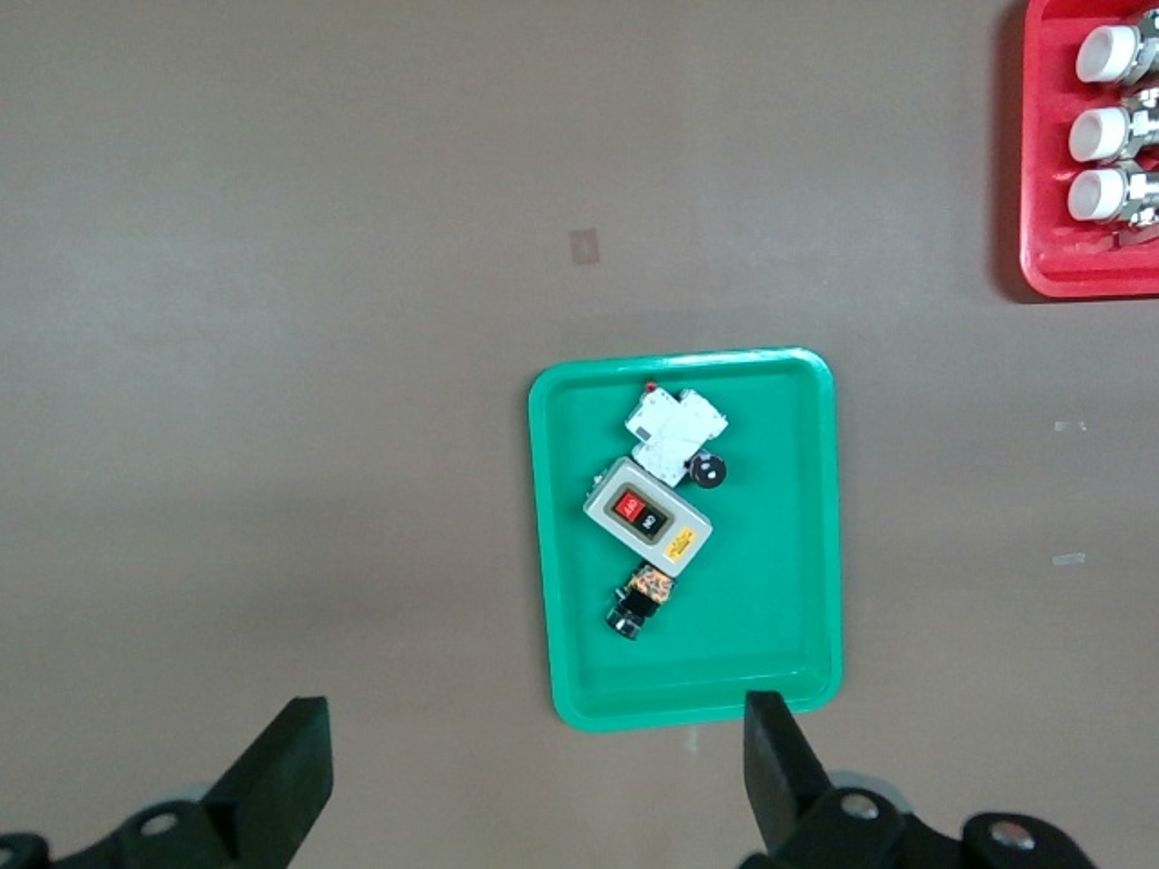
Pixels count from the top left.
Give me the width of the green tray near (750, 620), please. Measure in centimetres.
26.4 cm
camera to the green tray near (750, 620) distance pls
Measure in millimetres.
651 mm
